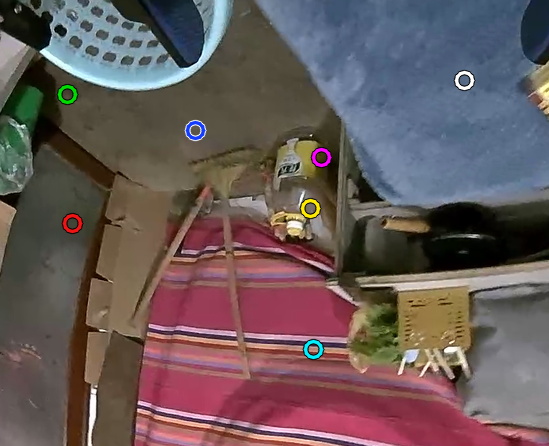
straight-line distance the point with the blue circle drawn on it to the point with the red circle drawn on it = 0.71 m
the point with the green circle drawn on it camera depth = 1.25 m
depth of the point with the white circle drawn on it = 0.29 m
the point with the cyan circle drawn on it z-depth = 1.26 m
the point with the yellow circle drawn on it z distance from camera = 1.20 m
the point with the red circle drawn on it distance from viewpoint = 1.52 m
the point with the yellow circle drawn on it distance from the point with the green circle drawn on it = 0.98 m
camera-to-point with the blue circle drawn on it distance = 1.34 m
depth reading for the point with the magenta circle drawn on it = 1.23 m
